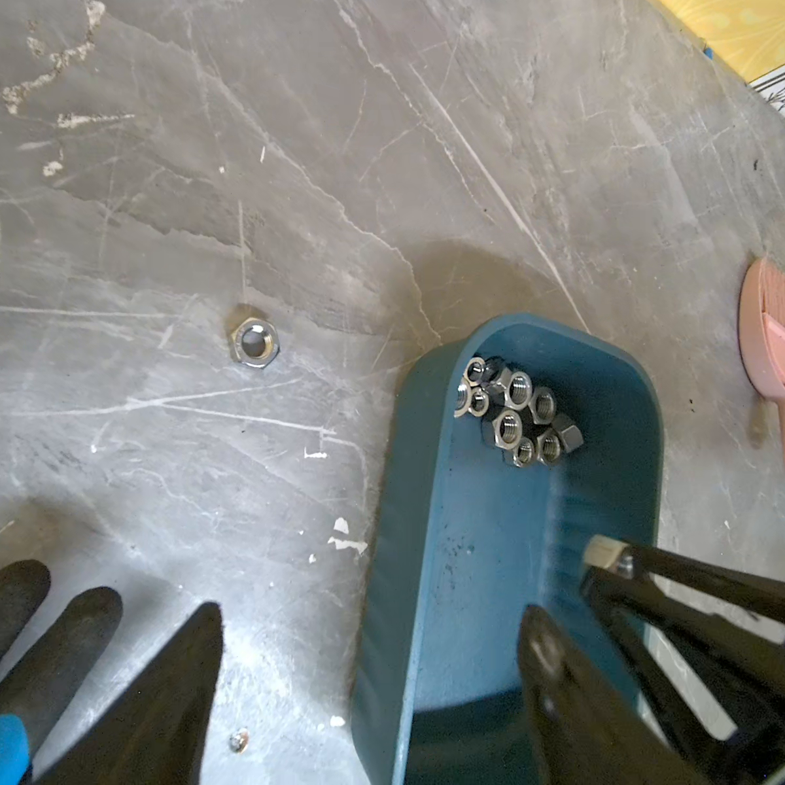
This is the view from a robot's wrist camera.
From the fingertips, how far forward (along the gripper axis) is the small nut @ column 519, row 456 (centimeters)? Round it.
About 18 cm

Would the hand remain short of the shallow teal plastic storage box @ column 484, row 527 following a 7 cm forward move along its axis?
Yes

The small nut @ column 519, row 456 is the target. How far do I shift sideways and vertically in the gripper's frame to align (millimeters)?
Right by 104 mm / down by 85 mm

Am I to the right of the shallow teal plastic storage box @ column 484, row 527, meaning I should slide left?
No

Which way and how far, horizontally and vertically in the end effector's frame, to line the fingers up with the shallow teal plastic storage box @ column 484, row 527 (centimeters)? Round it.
Right by 8 cm / down by 12 cm

